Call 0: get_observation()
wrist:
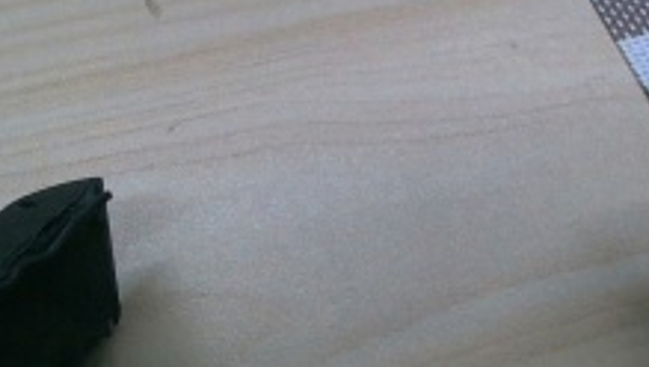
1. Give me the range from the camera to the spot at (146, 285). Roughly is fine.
10cm.
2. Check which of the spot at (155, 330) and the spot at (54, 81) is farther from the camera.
The spot at (54, 81).
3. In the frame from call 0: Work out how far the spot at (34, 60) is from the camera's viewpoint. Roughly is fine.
12cm.
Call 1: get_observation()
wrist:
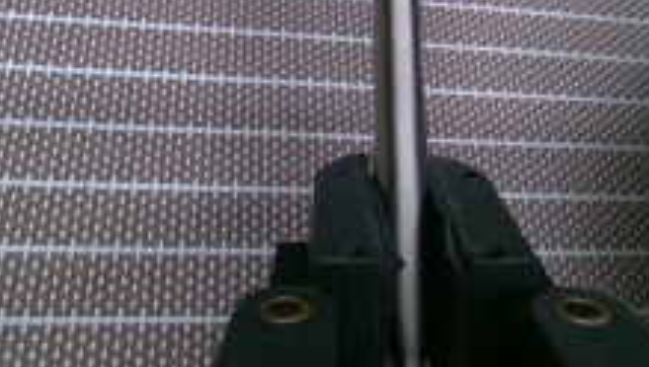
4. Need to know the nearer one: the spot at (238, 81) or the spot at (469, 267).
The spot at (469, 267).
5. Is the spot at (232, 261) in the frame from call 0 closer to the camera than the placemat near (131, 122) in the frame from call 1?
Yes.
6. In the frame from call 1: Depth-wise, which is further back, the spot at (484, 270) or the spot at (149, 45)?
The spot at (149, 45).
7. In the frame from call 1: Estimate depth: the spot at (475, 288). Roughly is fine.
8cm.
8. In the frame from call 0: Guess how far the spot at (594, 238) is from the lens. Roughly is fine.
10cm.
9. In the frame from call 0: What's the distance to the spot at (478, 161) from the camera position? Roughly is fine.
11cm.
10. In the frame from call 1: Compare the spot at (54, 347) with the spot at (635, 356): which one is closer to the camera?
The spot at (635, 356).
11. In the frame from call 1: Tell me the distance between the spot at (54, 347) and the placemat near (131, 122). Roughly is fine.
4cm.
